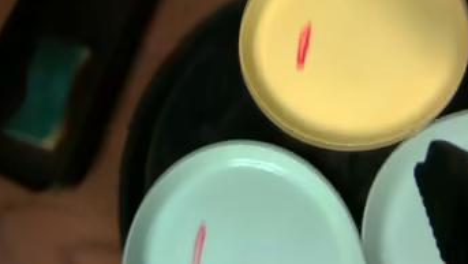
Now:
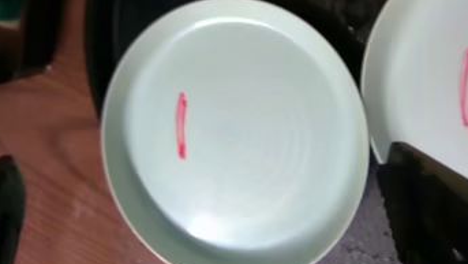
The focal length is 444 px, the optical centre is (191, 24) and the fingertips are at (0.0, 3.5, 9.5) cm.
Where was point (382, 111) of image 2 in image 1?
[380, 262]
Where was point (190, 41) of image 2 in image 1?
[215, 178]
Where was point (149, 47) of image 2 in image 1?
[179, 178]
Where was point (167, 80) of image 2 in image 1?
[190, 210]
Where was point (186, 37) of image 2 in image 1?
[212, 174]
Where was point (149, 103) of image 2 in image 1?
[171, 230]
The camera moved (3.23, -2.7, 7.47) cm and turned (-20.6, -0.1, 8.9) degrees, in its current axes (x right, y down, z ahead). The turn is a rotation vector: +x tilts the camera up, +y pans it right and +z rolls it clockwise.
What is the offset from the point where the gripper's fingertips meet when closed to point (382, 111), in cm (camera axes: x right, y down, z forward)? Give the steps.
Match in image 1: (380, 262)
Lens distortion: small
Corrected for the turn = (380, 262) rotated by (20.6, 0.1, -8.9) degrees = (381, 56)
Disparity in y = 56 - 111 = -55 px
Pixels from centre = 56 - 24 = 32 px
Depth = (focal length × move down - pixels from centre × move ahead) / disparity = (444 × (-2.7) - 32 × 7.47) / (-55) = (-1198.8 - 239.04) / (-55) = -1437.84 / (-55) = 26.1 cm
Right of the camera = (x - centre x) × depth / focal length = (382 - 191) × 26.1 / 444 = 11.2 cm
Down from the camera = (y - centre y) × depth / focal length = (111 - 24) × 26.1 / 444 = 5.1 cm
Offset = (right, down, depth) - fingertips = (11.2, 5.1, 26.1) - (0.0, 3.5, 9.5) = (11.2, 1.6, 16.6) cm
Between the fingers? no
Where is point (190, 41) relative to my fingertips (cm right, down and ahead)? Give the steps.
Match in image 1: (215, 178)
Lens distortion: small
Corrected for the turn = (215, 178) rotated by (20.6, 0.1, -8.9) degrees = (225, 8)
Disparity in x = 225 - 190 = 35 px
Pixels from centre = 225 - 191 = 34 px
Depth = (focal length × move right - pixels from centre × move ahead) / disparity = (444 × 3.23 - 34 × 7.47) / 35 = (1434.12 - 253.98) / 35 = 1180.14 / 35 = 33.7 cm
Right of the camera = (x - centre x) × depth / focal length = (190 - 191) × 33.7 / 444 = -0.1 cm
Down from the camera = (y - centre y) × depth / focal length = (41 - 24) × 33.7 / 444 = 1.3 cm
Offset = (right, down, depth) - fingertips = (-0.1, 1.3, 33.7) - (0.0, 3.5, 9.5) = (-0.1, -2.2, 24.2) cm
Between the fingers? no
